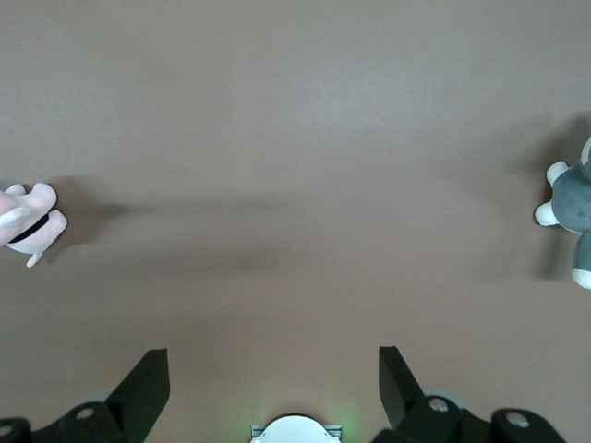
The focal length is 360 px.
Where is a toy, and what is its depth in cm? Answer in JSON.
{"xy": [31, 226], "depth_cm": 57.7}
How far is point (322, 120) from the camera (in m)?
0.60
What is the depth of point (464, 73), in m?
0.58
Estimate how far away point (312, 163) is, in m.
0.61
